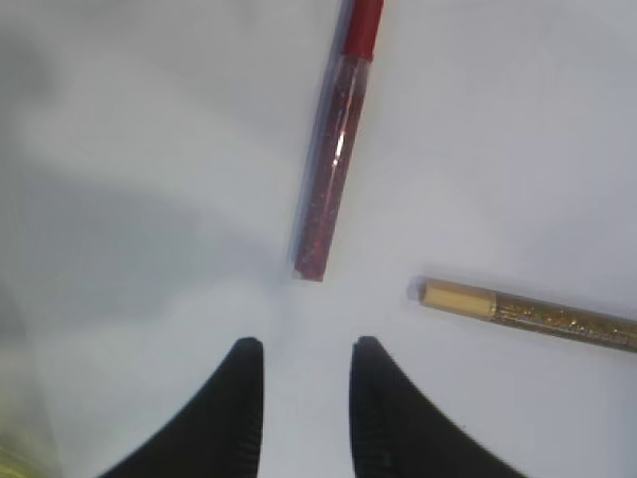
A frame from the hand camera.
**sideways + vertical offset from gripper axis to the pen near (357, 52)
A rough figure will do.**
right 0.02 m, up 0.07 m

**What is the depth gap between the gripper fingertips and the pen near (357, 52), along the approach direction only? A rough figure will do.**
0.13 m

